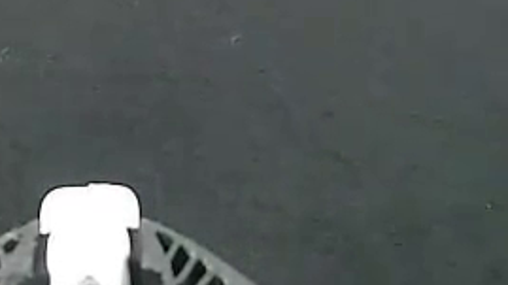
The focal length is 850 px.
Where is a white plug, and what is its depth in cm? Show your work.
Pixel: (87, 267)
Edge pixels: (44, 268), (129, 268)
Size in pixels = 129 − 44 = 85 px
Physical size ≈ 1.2 cm
Depth = focal length × physical size ÷ size in pixels = 850 × 1.2 ÷ 85 = 12.0 cm
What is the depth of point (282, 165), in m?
0.32
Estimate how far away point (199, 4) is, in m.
0.38
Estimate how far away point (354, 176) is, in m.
0.31
